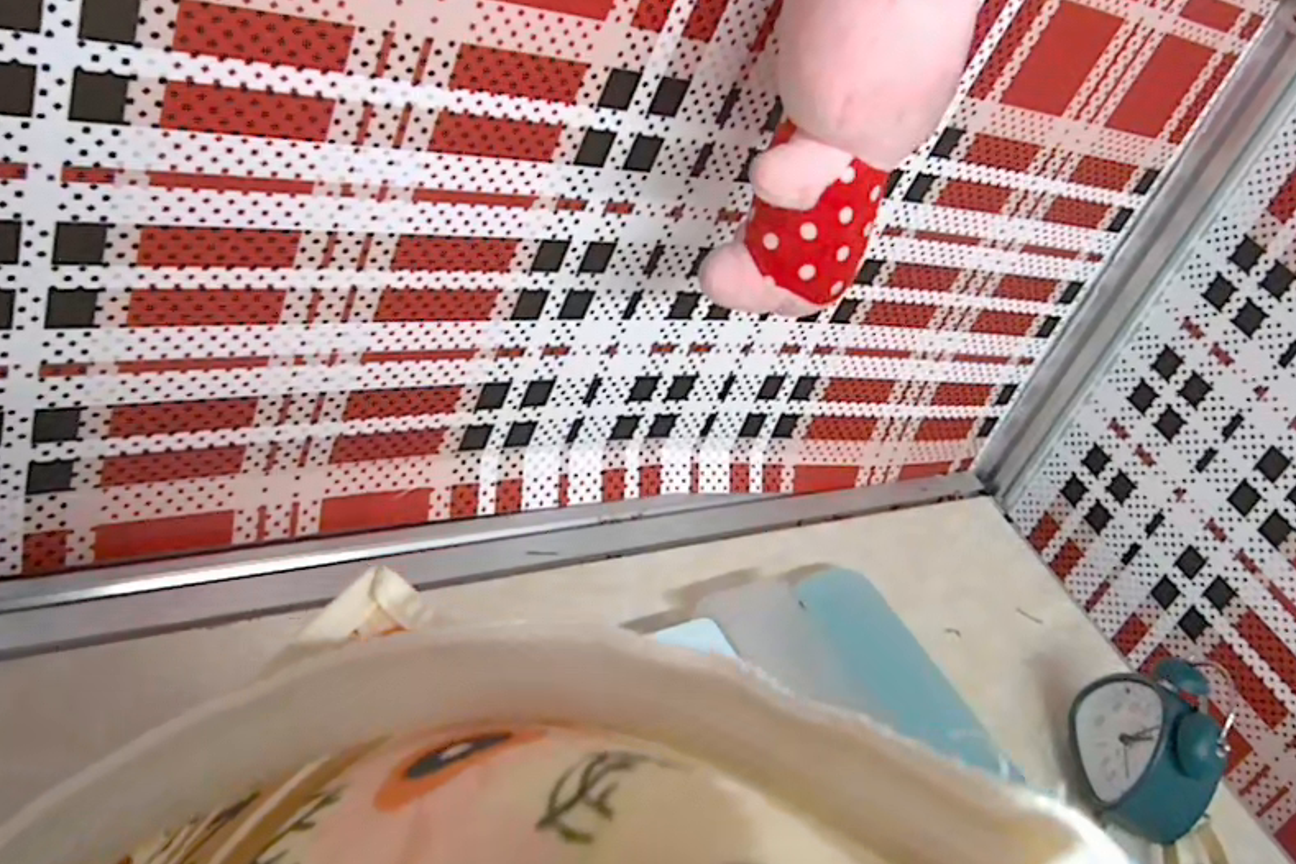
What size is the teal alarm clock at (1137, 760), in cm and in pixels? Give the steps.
Physical size ≈ 9.0 cm
Edges: (1081, 777), (1223, 736)
Apparent size = √((1223 − 1081)² + (777 − 736)²) = 148 px
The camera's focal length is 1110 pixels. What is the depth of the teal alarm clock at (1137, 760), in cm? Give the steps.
Depth = focal length × physical size / apparent size = 1110 × 9.0 / 148 = 67.5 cm
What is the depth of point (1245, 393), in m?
0.848
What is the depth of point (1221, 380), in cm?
86.2
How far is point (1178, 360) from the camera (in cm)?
88.8
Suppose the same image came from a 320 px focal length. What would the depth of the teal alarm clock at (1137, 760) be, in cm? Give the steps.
Depth = focal length × physical size / apparent size = 320 × 9.0 / 148 = 19.5 cm
